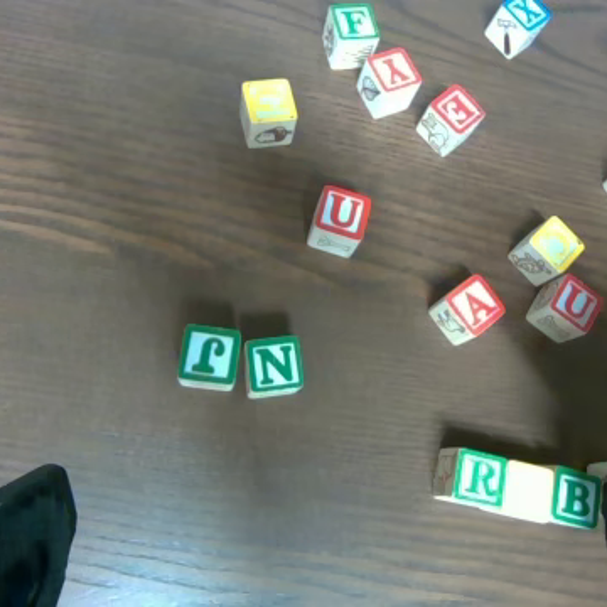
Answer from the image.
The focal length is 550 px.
Query: Gripper needs to face the skewed yellow cube near (268,107). What's the shift across and up/down?
1. 4.1 cm left; 3.2 cm down
2. 4.1 cm left; 3.2 cm up
3. 4.1 cm right; 3.2 cm down
4. 4.1 cm right; 3.2 cm up
Result: 2. 4.1 cm left; 3.2 cm up
Query: Distance of the red-lettered cube near (467,311) from the gripper fingertips?
1. 10.9 cm
2. 16.5 cm
3. 7.2 cm
4. 25.2 cm
Result: 4. 25.2 cm
Query: How far does the arm still need to advance before the fingertips are even with the skewed yellow cube near (268,107)?
1. 134.2 cm
2. 13.5 cm
3. 29.0 cm
4. 62.4 cm
Result: 3. 29.0 cm
